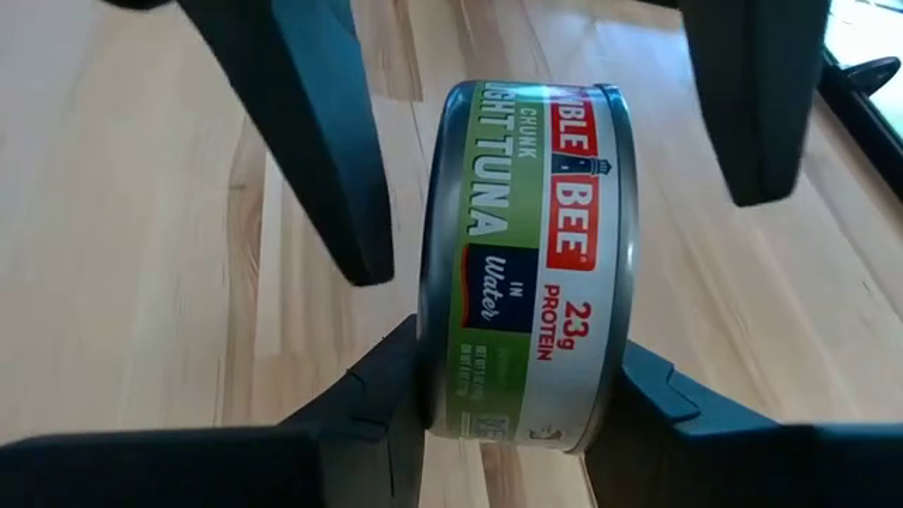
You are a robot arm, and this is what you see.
How long is it, the tin at <528, 258> in cm?
Answer: Probably 6.7 centimeters.
Verify: width of the tin at <528, 258> > 5 centimeters? True or false?
Answer: false
